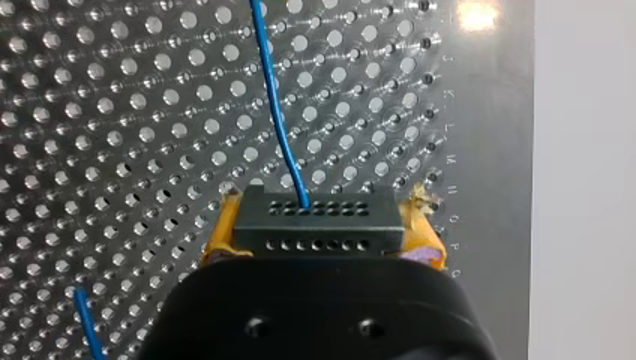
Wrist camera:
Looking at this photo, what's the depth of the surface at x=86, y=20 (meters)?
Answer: approximately 0.254m
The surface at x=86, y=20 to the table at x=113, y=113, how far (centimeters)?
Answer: approximately 5.3cm
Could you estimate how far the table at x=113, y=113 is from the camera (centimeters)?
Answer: approximately 27.0cm
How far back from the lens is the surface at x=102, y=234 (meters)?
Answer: approximately 0.296m
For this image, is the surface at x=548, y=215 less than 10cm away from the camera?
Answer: no
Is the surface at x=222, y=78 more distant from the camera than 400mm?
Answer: no
